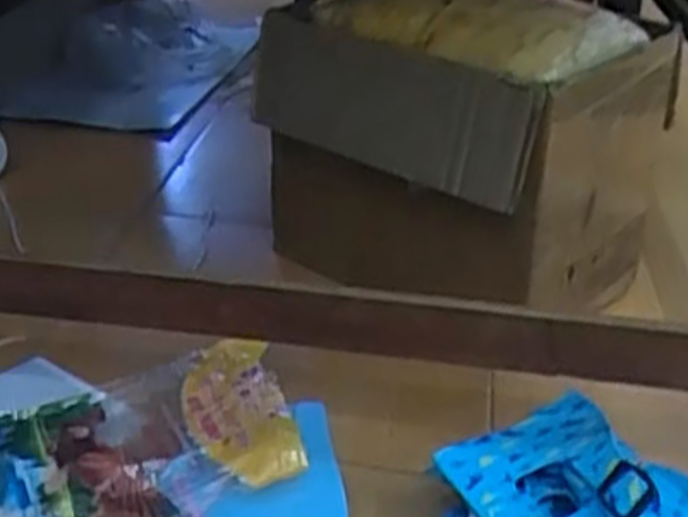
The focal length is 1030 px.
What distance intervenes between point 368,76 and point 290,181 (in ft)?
0.499

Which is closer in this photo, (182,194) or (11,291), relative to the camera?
(11,291)

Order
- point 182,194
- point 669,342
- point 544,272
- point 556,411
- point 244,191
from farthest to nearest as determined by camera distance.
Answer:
1. point 182,194
2. point 244,191
3. point 544,272
4. point 556,411
5. point 669,342

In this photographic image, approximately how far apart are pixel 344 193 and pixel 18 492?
1.414 ft

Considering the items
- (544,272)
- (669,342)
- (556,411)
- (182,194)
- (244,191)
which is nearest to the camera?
(669,342)

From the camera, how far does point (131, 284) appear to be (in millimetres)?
615

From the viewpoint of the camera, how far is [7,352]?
33.50 inches

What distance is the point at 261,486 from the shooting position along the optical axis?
0.688m

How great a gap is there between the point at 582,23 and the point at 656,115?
4.77 inches

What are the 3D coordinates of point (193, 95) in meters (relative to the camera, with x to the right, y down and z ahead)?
(-0.243, -0.262, 1.637)

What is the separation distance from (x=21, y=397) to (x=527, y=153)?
1.505ft

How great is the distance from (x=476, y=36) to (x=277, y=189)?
0.255 meters

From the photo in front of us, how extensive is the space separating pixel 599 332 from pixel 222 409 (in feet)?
0.914

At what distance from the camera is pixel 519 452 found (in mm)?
682

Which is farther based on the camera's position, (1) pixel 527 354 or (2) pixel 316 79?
(2) pixel 316 79

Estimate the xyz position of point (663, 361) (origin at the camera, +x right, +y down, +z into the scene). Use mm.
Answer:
(186, 60, 627)

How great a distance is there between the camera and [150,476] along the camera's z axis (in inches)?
27.70

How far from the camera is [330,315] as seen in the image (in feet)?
2.072

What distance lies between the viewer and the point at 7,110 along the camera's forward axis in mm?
1475

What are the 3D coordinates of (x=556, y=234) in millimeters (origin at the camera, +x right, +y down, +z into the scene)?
(176, -20, 879)

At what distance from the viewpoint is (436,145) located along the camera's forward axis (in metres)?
0.903

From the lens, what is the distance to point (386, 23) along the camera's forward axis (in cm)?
92.2
